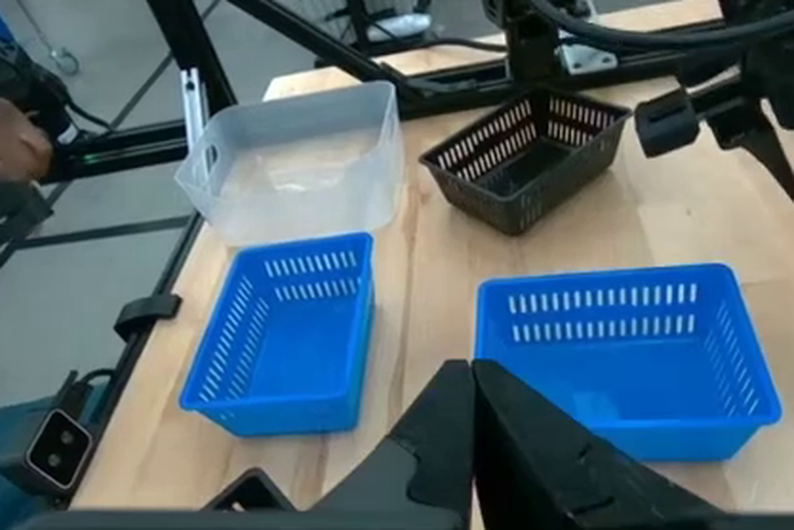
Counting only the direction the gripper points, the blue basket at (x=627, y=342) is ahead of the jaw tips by 26.2 cm.
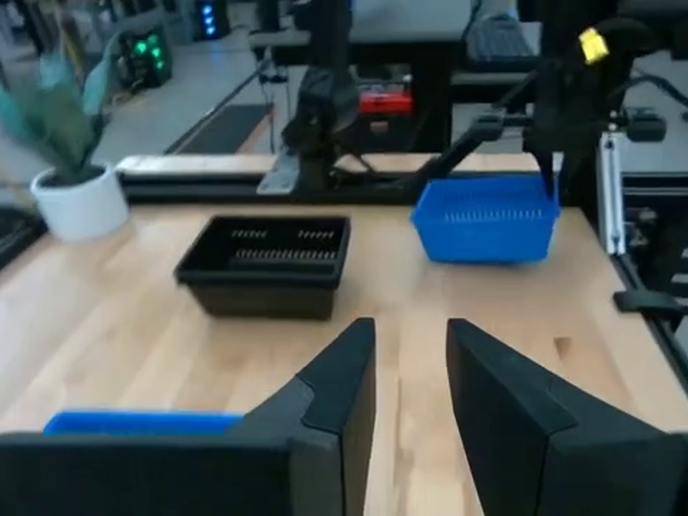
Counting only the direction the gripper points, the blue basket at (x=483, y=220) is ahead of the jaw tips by 37.3 cm.
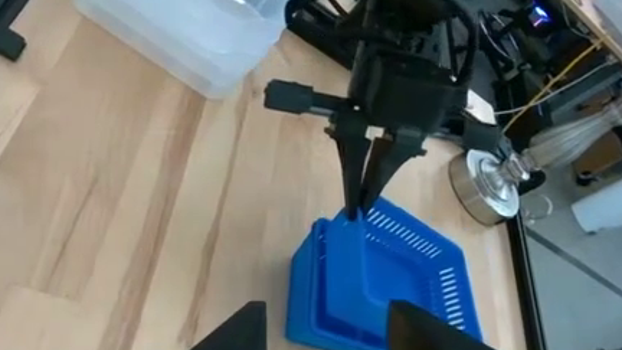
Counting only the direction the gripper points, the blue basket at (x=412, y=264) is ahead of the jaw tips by 36.3 cm.
